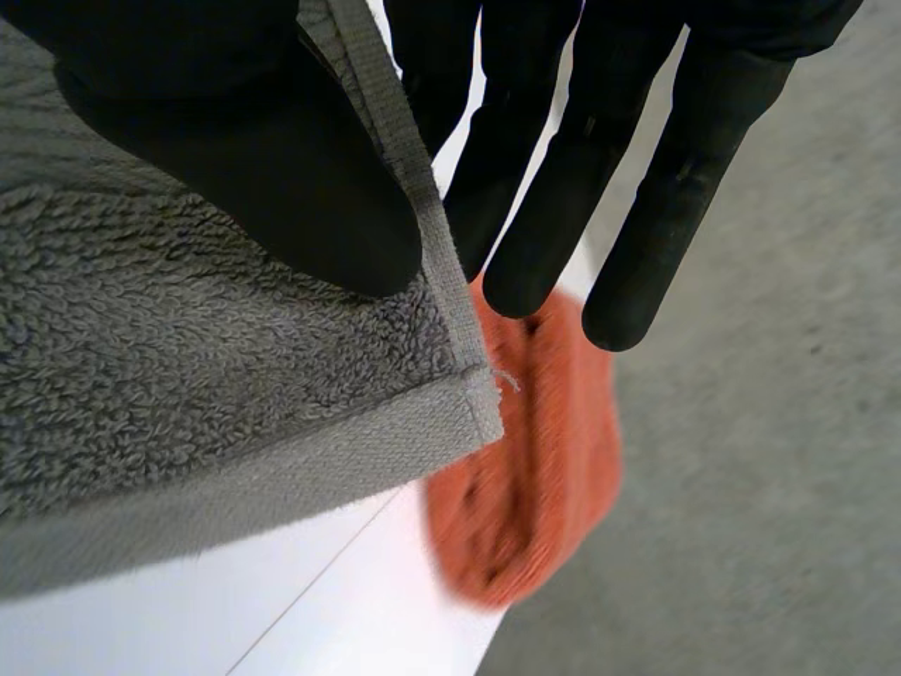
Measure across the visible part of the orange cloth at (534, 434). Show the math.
True size ≈ 16.5 cm
Opposite edges: (493, 606), (567, 298)
Size in pixels = √((567 - 493)² + (606 - 298)²) = 317 px
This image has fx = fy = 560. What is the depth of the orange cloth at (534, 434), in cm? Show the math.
Distance = focal length × true size / size in pixels = 560 × 16.5 / 317 = 29.1 cm
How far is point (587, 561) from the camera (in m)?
0.800
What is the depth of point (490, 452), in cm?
29.2
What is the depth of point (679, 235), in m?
0.116
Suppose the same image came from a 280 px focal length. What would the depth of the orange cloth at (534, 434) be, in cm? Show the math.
Distance = focal length × true size / size in pixels = 280 × 16.5 / 317 = 14.6 cm
